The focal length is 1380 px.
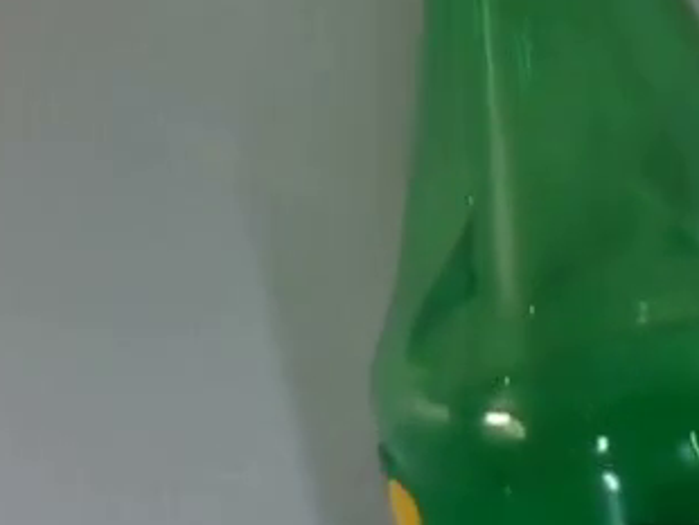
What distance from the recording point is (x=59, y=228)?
0.584ft

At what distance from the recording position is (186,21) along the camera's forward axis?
0.18m

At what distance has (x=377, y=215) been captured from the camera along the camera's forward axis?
0.18 m

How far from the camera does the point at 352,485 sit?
7.38 inches

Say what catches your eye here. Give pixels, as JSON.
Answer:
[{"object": "bottle", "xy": [621, 363]}]

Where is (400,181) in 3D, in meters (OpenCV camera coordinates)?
(0.007, -0.011, 0.184)

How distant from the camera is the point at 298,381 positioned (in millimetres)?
185

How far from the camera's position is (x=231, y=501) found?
18.5 centimetres

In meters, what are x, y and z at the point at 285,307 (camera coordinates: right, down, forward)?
(-0.009, 0.006, 0.183)

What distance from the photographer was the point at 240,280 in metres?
0.18

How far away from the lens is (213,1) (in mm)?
178

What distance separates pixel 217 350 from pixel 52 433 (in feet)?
0.08

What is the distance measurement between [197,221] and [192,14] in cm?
2.7

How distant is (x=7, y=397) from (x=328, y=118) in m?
0.06
